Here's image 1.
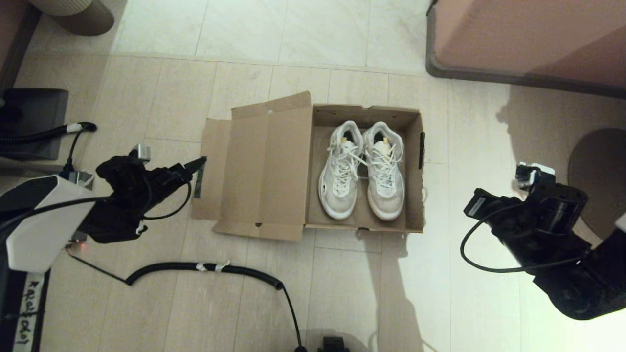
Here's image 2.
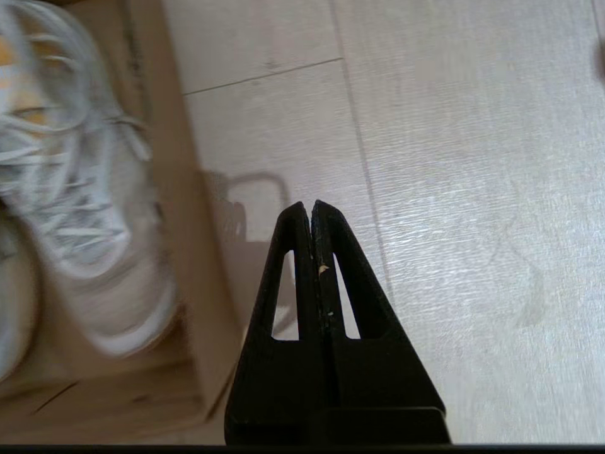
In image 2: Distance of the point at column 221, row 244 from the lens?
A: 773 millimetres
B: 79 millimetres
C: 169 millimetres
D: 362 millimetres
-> D
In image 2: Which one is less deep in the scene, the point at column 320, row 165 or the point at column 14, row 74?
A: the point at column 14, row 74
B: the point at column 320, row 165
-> A
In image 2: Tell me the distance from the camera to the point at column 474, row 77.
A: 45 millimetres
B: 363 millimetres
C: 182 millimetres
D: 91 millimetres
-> B
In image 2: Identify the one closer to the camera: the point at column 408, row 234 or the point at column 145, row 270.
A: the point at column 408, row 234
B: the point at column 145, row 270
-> B
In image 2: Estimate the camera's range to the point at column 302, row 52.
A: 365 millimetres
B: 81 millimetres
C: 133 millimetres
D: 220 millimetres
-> A
